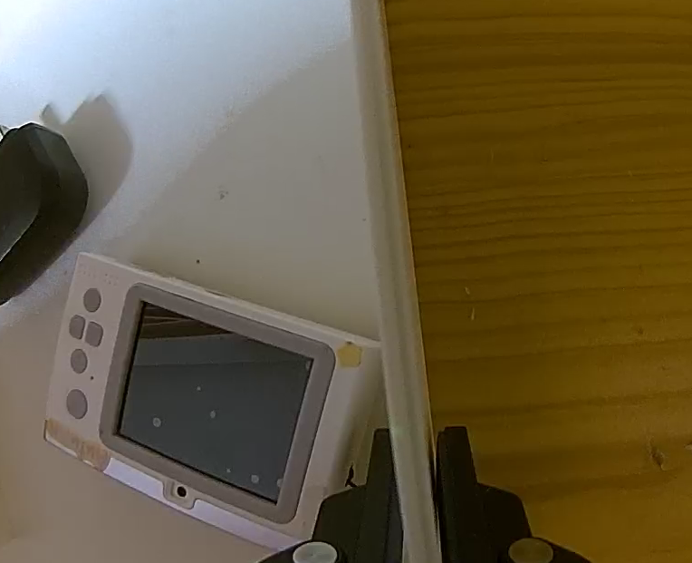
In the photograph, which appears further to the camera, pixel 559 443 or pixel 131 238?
pixel 131 238

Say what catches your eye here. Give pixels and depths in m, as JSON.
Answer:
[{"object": "black plug adapter", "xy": [15, 214], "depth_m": 0.153}, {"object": "screen", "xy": [210, 395], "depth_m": 0.132}]

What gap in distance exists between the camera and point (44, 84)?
0.18m

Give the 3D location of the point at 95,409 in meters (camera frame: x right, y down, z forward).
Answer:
(-0.069, 0.034, 0.139)

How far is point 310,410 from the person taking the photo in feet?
0.41

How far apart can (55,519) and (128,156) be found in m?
0.13

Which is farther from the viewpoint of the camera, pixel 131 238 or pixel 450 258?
pixel 131 238

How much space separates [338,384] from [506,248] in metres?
0.06

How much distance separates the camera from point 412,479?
7.9cm

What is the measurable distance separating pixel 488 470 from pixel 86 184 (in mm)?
151

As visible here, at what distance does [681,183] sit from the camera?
13.6cm

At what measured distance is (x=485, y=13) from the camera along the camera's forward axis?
152 mm

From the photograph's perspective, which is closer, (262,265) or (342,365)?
(342,365)

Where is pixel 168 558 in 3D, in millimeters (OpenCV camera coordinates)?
(-58, 86, 156)

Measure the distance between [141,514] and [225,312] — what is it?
79 millimetres

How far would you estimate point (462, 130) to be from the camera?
0.492 ft

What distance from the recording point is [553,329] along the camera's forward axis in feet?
0.46

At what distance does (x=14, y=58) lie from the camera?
190 millimetres
